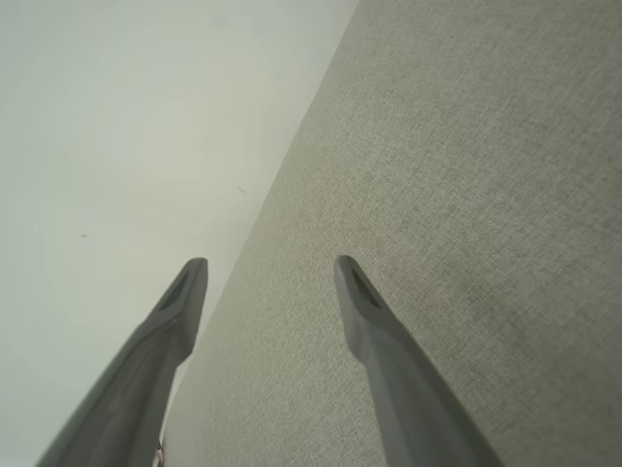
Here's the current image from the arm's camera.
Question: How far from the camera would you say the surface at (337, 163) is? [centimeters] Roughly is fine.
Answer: 27 cm or so.

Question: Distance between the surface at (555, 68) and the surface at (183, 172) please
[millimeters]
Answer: roughly 526 mm

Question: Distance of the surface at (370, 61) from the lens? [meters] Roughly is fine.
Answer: It's 0.28 m away.

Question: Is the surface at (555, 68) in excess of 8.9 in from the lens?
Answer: No

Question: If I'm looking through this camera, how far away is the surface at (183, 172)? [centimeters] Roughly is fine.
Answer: Somewhere near 55 cm.

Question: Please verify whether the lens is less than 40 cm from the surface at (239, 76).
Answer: No

